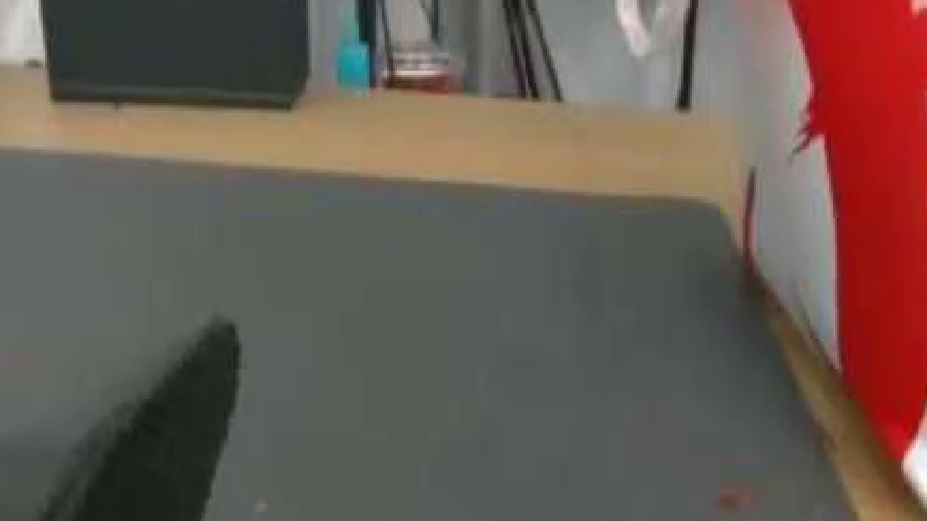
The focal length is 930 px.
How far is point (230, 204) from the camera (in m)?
0.586
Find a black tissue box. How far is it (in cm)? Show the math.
Pixel: (166, 27)
Endpoints: (41, 14), (306, 24)
Apparent size = sqrt((306 - 41)**2 + (24 - 14)**2) = 265 px
Actual size ~ 21.1 cm
Depth = focal length * actual size / apparent size = 930 * 21.1 / 265 = 74.0 cm
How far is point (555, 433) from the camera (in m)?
0.387
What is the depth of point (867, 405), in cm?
35.9
